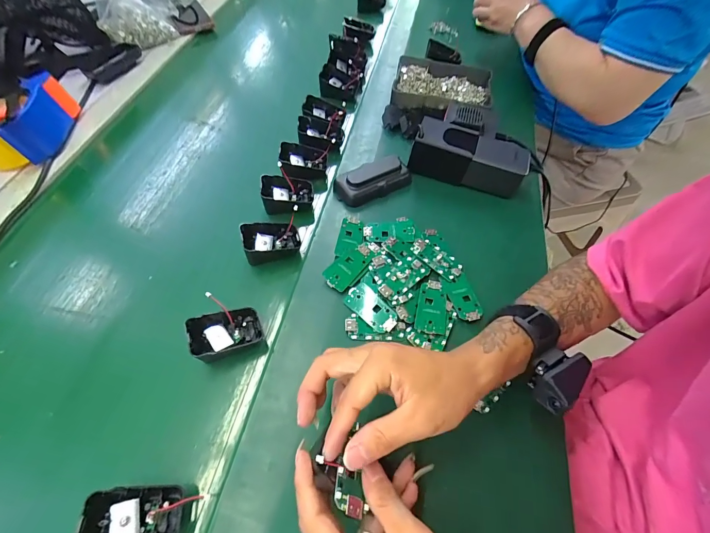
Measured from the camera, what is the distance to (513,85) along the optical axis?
724 mm

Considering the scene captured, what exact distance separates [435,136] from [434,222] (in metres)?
0.117

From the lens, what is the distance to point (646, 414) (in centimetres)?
35.5

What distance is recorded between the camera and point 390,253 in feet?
1.360

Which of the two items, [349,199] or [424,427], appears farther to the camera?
[349,199]

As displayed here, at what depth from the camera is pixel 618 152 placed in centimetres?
67.6

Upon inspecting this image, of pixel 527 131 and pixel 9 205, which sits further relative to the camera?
pixel 527 131

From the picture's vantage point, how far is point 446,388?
9.69 inches

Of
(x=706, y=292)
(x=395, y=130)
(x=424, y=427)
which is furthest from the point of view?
(x=395, y=130)

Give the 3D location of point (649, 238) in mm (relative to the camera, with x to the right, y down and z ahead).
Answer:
(257, -24, 299)

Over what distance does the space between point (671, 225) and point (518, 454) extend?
237 millimetres

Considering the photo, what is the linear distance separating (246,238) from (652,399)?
0.470m

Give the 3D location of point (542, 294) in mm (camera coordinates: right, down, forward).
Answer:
(184, 27, 337)

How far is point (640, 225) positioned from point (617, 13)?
16.07 inches

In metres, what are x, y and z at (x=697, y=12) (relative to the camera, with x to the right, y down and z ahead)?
(0.454, -0.337, 0.455)

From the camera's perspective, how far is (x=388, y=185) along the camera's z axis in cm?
47.5

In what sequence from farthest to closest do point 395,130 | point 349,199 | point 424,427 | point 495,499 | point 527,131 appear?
point 527,131
point 395,130
point 349,199
point 495,499
point 424,427

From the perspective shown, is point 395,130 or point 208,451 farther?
point 395,130

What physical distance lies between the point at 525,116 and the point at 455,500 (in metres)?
0.676

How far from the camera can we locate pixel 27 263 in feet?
1.550

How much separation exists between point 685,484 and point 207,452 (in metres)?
0.404

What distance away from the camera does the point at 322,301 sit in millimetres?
384

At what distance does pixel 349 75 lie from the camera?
2.068ft
